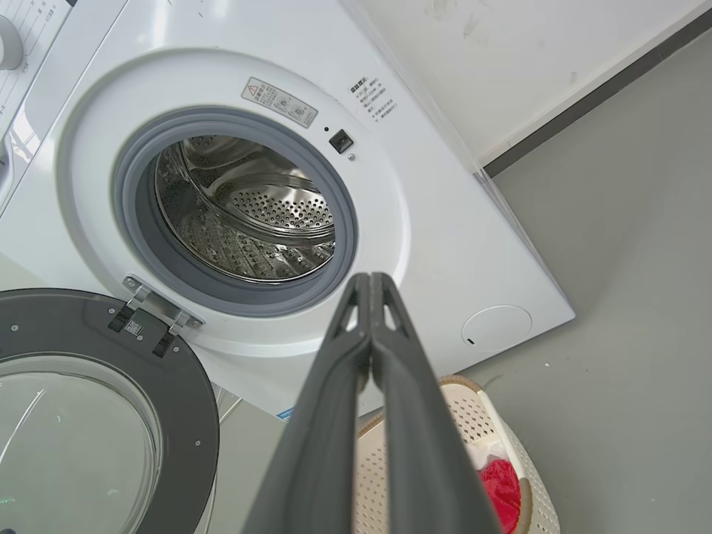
measured depth of the door located at <41, 414>: 19 in
real distance the door located at <41, 414> to the spot at pixel <35, 88>: 16 in
nearer item, the spot at pixel <523, 92> vs the spot at pixel <61, 408>: the spot at pixel <61, 408>
greater camera distance (the spot at pixel <35, 88>, the spot at pixel <609, 245>): the spot at pixel <609, 245>
